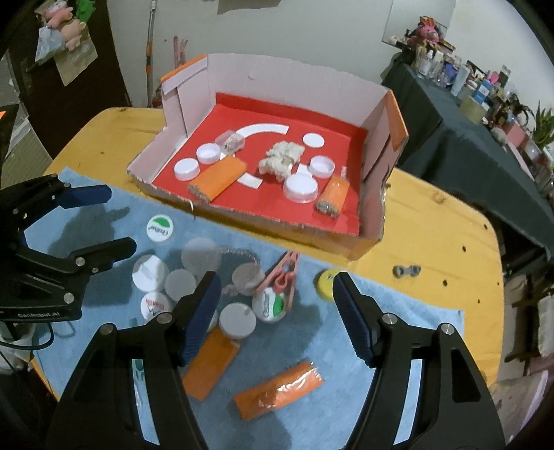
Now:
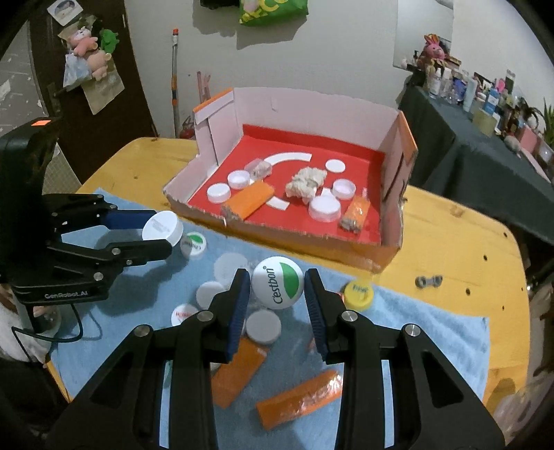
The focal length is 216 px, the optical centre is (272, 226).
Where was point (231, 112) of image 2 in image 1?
[203, 80]
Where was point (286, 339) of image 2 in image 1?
[259, 330]
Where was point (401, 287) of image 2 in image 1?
[378, 276]
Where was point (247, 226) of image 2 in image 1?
[215, 209]
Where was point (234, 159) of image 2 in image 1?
[204, 130]
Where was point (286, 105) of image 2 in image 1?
[264, 73]
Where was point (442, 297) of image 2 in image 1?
[419, 287]
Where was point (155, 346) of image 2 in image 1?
on the gripper
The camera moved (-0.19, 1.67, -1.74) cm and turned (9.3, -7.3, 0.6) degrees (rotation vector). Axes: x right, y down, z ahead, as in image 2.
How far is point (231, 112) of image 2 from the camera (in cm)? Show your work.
Match in image 1: (203, 80)
Lens distortion: too large to triangulate
Depth by eye ≈ 31.9 cm
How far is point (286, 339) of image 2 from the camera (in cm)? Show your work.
Match in image 1: (259, 330)
Lens distortion: too large to triangulate
Depth by eye ≈ 17.1 cm
